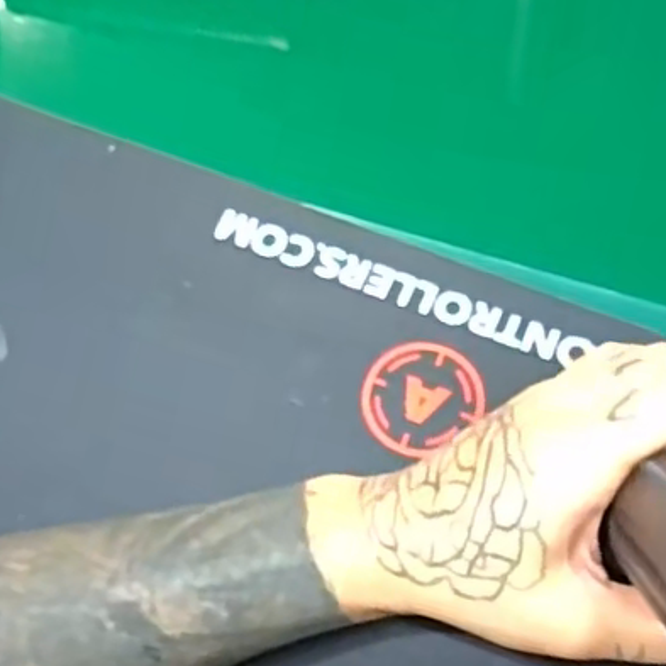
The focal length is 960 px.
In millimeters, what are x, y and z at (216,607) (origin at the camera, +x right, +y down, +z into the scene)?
(-37, 87, 297)

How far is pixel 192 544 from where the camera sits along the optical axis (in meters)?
0.304

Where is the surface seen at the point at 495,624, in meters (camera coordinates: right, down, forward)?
(0.049, 0.088, 0.286)

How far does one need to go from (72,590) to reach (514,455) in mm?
144

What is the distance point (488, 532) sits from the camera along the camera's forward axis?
0.286 m

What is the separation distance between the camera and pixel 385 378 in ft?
1.272

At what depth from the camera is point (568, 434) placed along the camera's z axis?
0.276m

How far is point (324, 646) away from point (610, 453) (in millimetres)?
132

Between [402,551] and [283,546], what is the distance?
38 mm

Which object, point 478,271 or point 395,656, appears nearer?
point 395,656

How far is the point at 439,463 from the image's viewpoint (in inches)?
12.23

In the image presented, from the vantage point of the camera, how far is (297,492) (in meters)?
0.327

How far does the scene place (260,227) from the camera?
42.4cm

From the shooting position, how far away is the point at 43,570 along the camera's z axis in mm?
301

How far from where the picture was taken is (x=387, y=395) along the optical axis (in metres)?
0.385

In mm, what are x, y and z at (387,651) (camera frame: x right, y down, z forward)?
(20, 115, 340)

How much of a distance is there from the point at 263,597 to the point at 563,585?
0.092m

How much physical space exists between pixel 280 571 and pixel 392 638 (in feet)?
0.219
